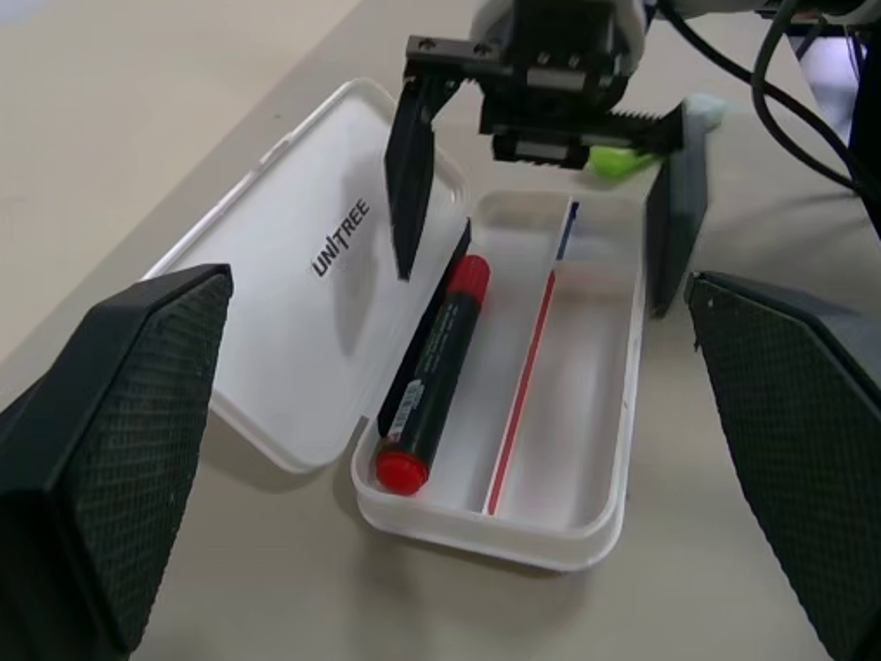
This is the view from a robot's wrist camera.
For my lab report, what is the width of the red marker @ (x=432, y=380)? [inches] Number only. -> 0.6
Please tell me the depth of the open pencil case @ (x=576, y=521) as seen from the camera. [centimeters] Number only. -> 21.1
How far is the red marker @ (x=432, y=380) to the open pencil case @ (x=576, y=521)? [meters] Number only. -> 0.066
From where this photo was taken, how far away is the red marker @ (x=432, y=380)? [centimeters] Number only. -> 24.3
